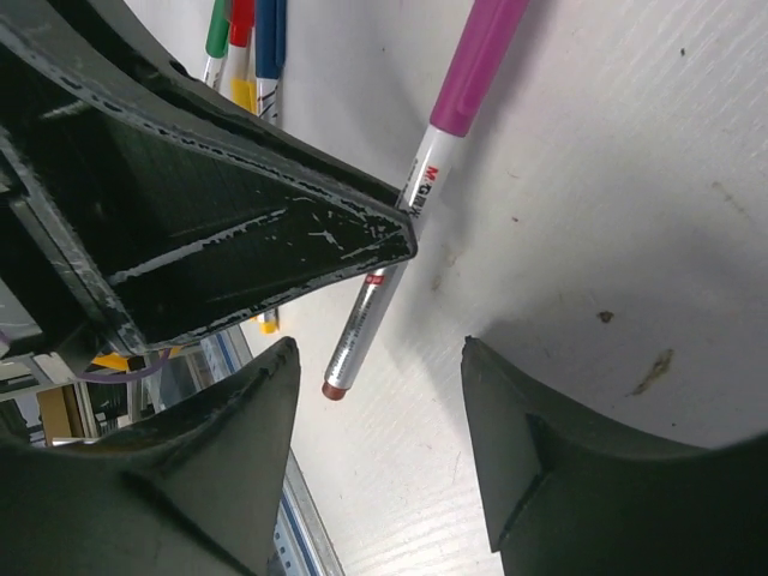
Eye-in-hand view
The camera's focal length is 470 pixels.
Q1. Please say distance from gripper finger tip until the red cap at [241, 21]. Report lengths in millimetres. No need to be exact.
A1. 185 mm

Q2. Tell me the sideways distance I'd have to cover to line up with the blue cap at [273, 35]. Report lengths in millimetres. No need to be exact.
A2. Left 50 mm

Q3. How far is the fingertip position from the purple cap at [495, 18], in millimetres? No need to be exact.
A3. 95 mm

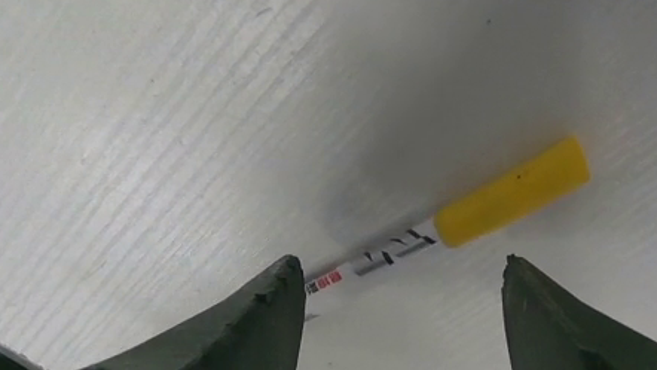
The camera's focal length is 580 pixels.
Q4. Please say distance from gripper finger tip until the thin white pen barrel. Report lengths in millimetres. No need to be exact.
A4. 13 mm

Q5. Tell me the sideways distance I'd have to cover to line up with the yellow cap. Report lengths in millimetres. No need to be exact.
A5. Right 37 mm

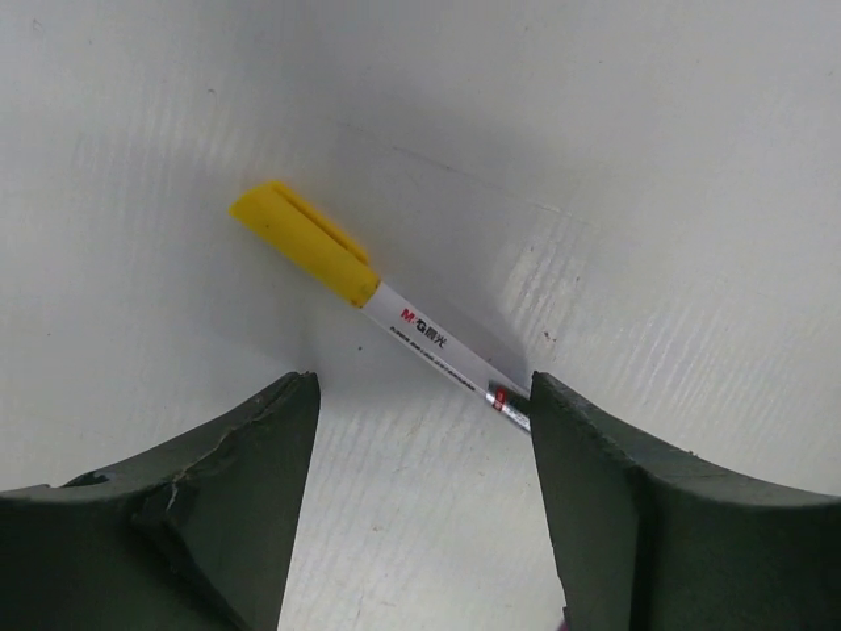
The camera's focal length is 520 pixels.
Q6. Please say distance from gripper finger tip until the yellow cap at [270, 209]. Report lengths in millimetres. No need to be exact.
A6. 63 mm

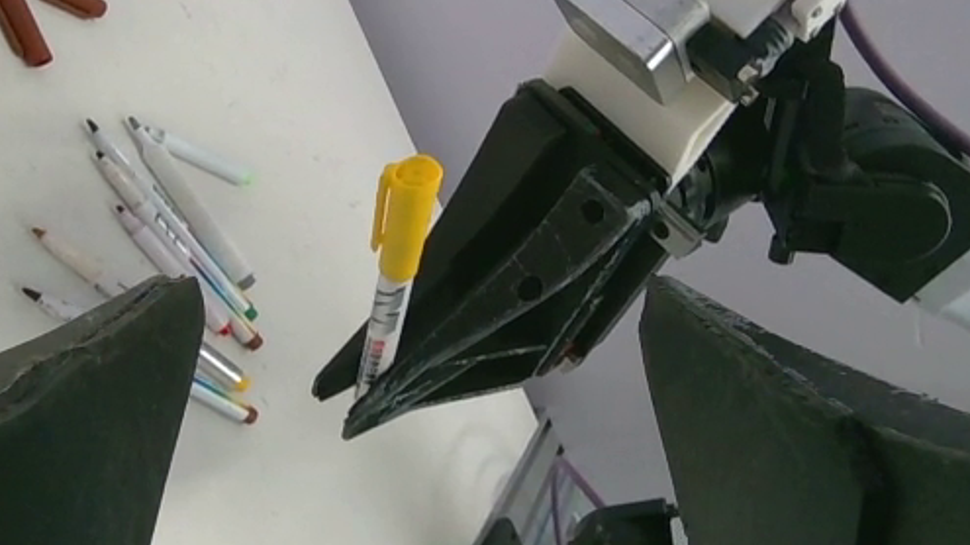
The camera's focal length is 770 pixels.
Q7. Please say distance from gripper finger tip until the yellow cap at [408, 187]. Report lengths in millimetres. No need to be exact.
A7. 44 mm

